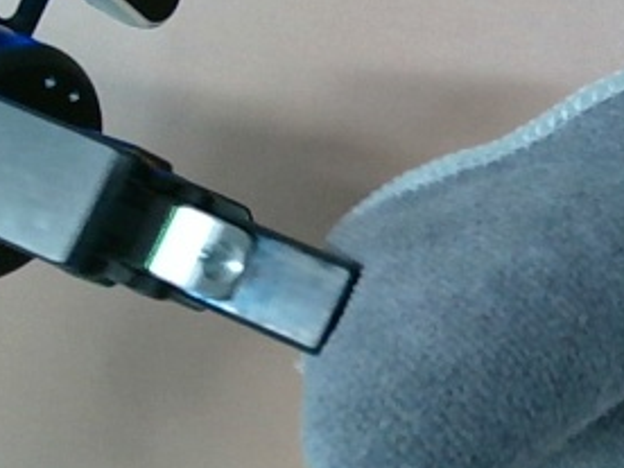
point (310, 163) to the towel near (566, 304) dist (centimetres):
39.8
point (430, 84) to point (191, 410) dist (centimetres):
26.5
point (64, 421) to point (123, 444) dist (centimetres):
5.5
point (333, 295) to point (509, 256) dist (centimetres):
3.7
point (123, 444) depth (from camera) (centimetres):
62.7
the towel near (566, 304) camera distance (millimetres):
137
